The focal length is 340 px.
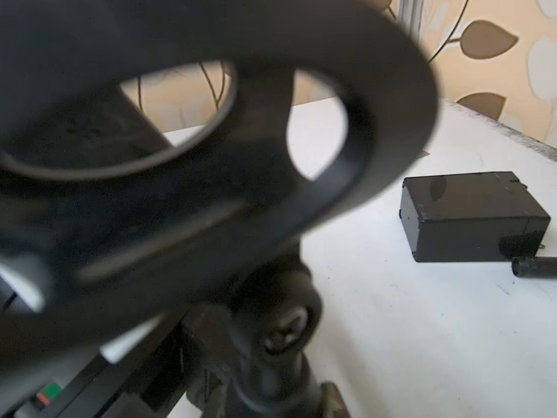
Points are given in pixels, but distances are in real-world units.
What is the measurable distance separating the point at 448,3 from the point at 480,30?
0.09 metres

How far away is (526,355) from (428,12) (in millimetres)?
603

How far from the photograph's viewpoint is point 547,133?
0.47 m

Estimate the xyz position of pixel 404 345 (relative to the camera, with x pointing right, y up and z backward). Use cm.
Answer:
(9.1, -9.3, -24.7)

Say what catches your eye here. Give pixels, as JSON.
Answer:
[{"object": "black microphone clip", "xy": [377, 76]}, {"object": "swivel joint", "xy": [286, 331]}]

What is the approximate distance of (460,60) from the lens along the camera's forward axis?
594mm

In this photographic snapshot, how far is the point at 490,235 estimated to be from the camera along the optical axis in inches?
11.36

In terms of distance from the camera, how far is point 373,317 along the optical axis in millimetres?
267

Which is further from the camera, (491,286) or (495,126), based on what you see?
(495,126)

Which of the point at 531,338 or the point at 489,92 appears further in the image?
the point at 489,92

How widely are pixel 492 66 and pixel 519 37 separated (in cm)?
5.1

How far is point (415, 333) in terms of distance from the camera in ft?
0.83

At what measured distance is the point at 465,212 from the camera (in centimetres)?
28.8

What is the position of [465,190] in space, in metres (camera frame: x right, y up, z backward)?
(0.168, 0.015, -0.311)

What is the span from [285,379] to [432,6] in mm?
730

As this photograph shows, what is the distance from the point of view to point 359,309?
275mm

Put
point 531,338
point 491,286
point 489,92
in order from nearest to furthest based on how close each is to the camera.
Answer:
1. point 531,338
2. point 491,286
3. point 489,92

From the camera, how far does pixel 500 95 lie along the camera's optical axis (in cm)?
53.3
